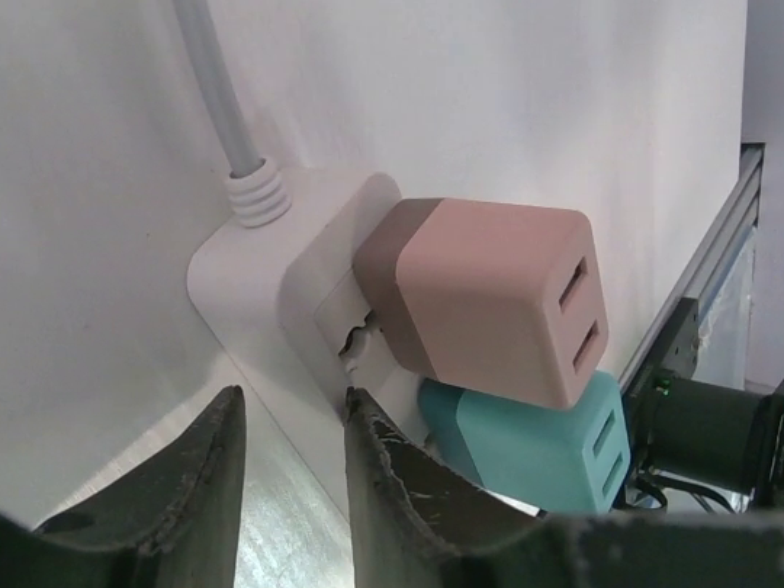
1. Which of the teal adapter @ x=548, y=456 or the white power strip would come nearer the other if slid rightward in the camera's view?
the white power strip
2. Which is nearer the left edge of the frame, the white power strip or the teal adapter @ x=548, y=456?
the white power strip
